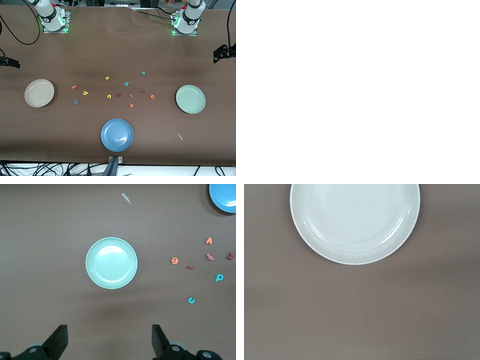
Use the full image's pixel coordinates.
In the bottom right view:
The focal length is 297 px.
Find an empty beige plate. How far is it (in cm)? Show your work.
Position in the image: (355, 199)
Opposite edges: (290, 199), (420, 199)
Size in the image = 420 - 290 = 130 px
Real size ≈ 19.7 cm
Distance from the camera = focal length · real size / size in the image = 297 · 19.7 / 130 = 45.0 cm
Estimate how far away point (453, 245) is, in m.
0.493
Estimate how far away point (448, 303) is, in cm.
52.8
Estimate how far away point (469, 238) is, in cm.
48.8
